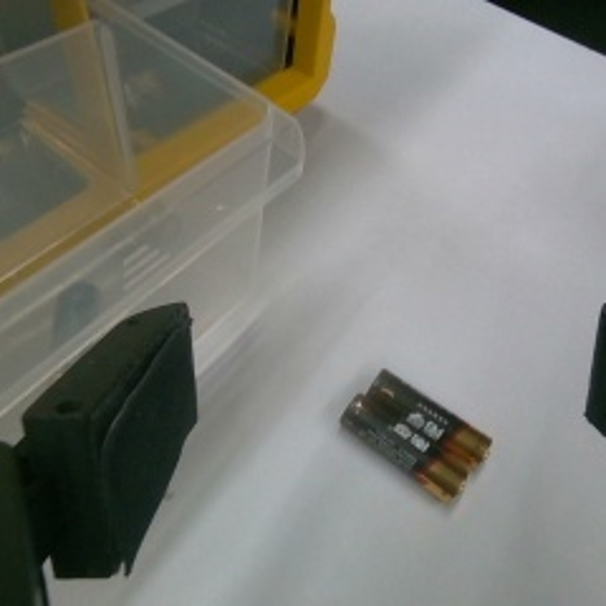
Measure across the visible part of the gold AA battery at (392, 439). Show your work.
Physical size ≈ 4.9 cm
Edge pixels: (348, 405), (460, 492)
Size in pixels = √((460 − 348)² + (492 − 405)²) = 142 px
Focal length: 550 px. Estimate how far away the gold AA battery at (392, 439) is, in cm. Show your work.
Distance from the camera = focal length × physical size ÷ size in pixels = 550 × 4.9 ÷ 142 = 19.0 cm
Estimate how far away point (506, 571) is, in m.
0.189
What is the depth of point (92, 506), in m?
0.065
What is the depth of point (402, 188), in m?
0.290
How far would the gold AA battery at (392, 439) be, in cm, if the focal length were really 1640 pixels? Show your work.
Distance from the camera = focal length × physical size ÷ size in pixels = 1640 × 4.9 ÷ 142 = 56.6 cm
